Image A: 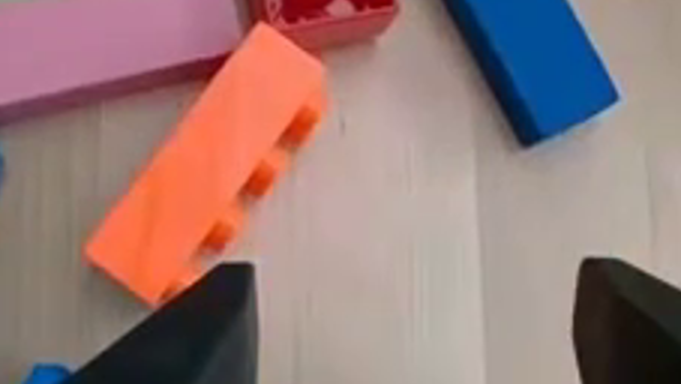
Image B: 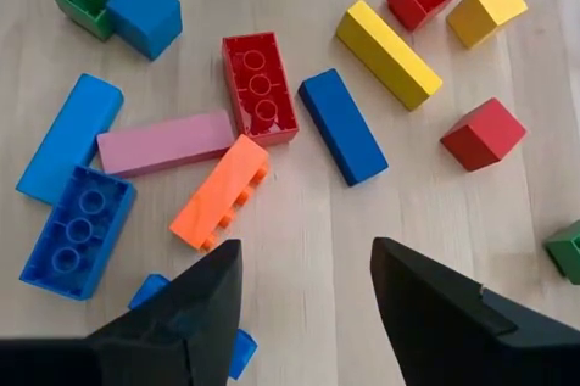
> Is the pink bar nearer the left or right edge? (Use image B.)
left
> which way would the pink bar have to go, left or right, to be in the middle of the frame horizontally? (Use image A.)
right
